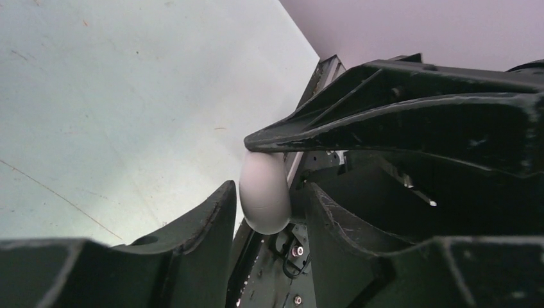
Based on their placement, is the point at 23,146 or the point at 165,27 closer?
the point at 23,146

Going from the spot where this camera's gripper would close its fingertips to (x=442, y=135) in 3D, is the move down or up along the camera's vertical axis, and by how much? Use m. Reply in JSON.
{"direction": "up", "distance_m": 0.024}

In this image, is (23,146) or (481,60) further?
(481,60)

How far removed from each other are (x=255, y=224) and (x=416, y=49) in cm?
50.2

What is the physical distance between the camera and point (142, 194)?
0.767 ft

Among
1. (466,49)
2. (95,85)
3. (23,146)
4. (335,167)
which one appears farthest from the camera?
(466,49)

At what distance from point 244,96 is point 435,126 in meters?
0.284

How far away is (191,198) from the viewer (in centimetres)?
26.6

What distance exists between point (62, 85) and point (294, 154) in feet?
0.898

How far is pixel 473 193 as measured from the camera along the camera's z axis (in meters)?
0.108

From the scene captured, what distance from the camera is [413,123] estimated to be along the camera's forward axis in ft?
0.306

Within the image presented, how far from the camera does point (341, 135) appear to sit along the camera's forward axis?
0.115 m

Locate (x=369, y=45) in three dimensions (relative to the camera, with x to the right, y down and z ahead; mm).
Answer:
(180, -204, 516)

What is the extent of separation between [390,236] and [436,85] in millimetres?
59

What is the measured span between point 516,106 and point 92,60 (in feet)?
0.909

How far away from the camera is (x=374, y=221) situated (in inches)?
5.13

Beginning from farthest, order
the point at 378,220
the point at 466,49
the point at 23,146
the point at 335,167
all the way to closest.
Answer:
the point at 466,49 → the point at 335,167 → the point at 23,146 → the point at 378,220

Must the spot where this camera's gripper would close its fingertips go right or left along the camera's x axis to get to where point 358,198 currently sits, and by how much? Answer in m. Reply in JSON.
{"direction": "right", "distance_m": 0.048}

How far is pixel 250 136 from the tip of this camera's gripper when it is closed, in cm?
2.9

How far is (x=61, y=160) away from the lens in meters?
0.200

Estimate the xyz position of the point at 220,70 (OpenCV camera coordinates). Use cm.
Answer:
(-6.4, -10.1, 33.1)

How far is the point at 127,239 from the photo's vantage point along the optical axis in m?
0.218

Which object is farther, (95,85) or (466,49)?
(466,49)

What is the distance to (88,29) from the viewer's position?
23.5 cm

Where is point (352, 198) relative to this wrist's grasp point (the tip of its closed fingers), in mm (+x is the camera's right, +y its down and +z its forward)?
(46, 6, 2)

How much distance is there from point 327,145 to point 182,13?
0.276 meters

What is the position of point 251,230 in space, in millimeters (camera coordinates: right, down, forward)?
(-26, 87, 319)
